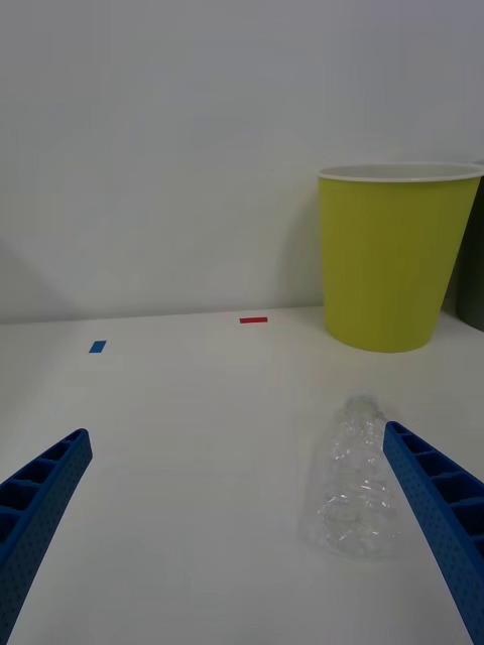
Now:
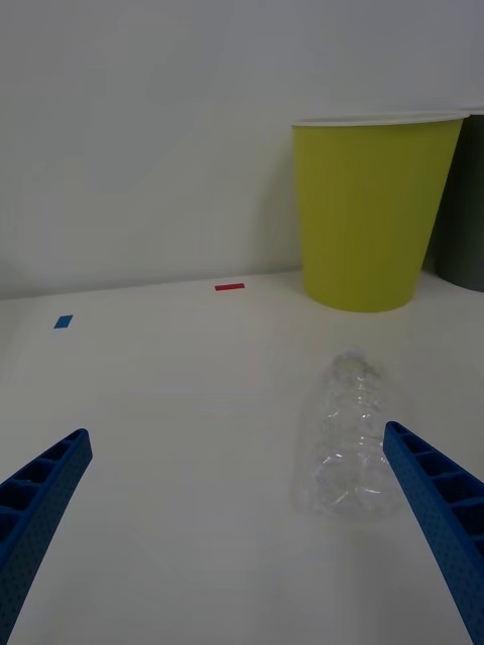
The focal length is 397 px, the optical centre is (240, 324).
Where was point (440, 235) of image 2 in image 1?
[460, 279]
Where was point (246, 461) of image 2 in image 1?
[258, 494]
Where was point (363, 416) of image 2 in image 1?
[368, 460]
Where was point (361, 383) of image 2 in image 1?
[370, 427]
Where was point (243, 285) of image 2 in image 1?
[266, 319]
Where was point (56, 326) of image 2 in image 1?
[91, 350]
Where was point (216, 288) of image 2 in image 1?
[240, 321]
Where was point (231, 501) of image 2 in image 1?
[241, 531]
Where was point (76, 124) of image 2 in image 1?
[120, 168]
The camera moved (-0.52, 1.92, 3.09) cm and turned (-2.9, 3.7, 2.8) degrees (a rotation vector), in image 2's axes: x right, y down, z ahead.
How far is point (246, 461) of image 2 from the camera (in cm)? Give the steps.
Match in image 1: (258, 494)
Lens distortion: small
Corrected for the turn = (258, 494) rotated by (2.9, -3.7, -2.8) degrees = (240, 470)
Disparity in y = 470 - 461 = 9 px, too small to triangulate
Depth ~ 31.2 cm
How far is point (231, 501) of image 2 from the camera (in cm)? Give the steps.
Match in image 1: (241, 531)
Lens distortion: small
Corrected for the turn = (241, 531) rotated by (2.9, -3.7, -2.8) degrees = (225, 507)
Disparity in x = 225 - 231 = -6 px, too small to triangulate
Depth ~ 28.1 cm
